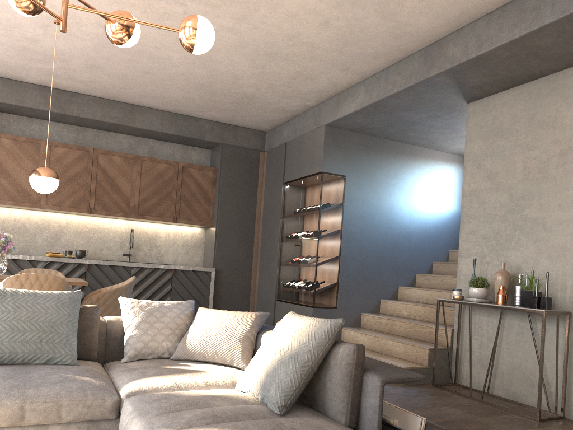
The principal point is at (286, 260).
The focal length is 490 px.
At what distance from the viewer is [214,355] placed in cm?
299

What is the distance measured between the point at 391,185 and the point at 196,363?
419cm

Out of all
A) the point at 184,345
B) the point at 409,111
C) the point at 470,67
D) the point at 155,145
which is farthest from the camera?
the point at 155,145

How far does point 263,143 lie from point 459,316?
406cm

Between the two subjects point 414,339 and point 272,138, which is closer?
point 414,339

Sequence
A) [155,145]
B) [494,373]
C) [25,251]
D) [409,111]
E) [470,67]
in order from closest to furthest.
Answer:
[470,67] < [494,373] < [409,111] < [25,251] < [155,145]

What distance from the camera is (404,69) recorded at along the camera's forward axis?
465 centimetres

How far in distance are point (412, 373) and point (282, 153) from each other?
17.0 ft

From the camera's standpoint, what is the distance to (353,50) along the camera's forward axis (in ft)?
15.0

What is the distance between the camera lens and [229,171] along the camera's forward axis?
717 cm

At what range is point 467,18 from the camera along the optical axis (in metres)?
3.88

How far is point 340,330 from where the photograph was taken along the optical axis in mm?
2194

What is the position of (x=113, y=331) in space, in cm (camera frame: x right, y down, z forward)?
(-111, 45, 317)

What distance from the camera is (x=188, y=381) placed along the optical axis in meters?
2.61

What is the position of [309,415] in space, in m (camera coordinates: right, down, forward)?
(0.10, 0.66, 2.12)

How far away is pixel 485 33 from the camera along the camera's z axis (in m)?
3.80

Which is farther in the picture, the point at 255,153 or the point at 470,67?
the point at 255,153

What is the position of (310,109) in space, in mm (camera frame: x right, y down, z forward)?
(302, -1913, 6270)

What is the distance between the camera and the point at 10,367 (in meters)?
2.55

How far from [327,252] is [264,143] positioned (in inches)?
93.6

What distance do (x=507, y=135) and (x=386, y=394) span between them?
2546 mm

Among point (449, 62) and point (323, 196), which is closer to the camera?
point (449, 62)

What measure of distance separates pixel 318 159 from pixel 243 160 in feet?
5.43
